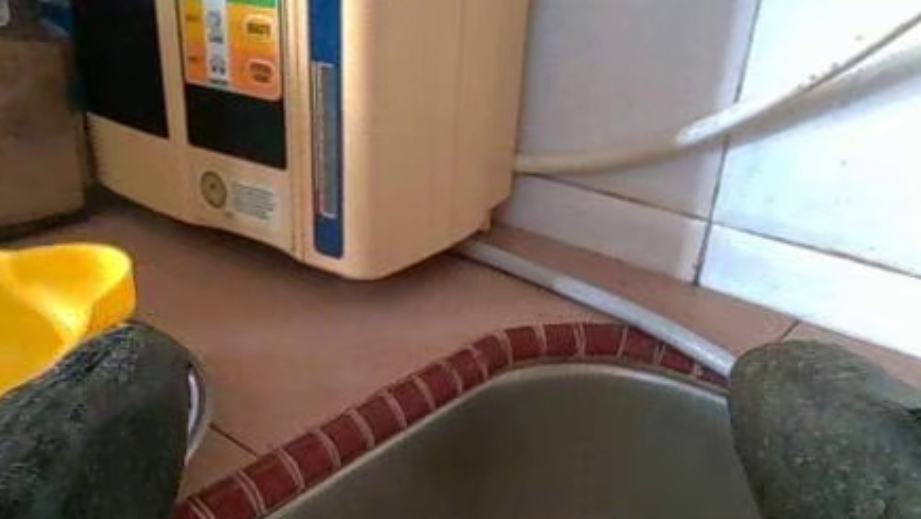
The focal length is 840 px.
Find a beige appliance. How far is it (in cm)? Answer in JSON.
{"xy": [299, 9], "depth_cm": 35.3}
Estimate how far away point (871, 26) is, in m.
0.36
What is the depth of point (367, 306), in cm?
41.4
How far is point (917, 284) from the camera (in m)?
0.38
